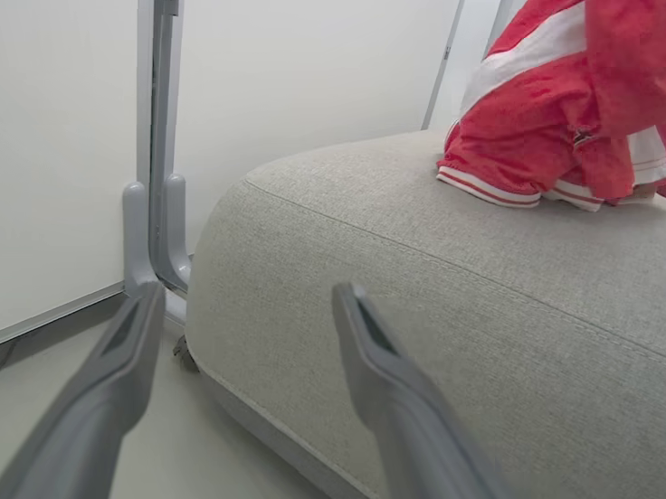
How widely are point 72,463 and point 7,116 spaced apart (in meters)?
0.513

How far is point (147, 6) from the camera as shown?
53.2 centimetres

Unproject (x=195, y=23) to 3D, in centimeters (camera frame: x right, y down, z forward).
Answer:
(-19.1, -31.7, 60.4)

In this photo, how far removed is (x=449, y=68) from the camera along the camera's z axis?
1310 millimetres

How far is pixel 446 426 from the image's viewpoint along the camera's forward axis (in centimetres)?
6.6

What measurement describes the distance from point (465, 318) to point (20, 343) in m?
0.621

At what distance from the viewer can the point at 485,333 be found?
30.9 centimetres

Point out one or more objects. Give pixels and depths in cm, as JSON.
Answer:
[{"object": "clothing", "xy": [553, 133], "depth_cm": 36.7}]

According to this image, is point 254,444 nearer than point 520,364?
No

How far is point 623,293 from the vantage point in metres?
0.307

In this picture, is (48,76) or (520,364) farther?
(48,76)

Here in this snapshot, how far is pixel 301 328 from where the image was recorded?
38.2cm

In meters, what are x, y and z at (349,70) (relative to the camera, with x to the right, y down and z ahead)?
(0.033, -0.376, 0.950)

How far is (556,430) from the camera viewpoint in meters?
0.290

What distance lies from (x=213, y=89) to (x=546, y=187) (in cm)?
50.8

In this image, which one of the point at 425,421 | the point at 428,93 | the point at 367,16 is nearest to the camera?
the point at 425,421

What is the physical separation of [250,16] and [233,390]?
55.9 cm

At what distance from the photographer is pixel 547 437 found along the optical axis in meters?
0.294
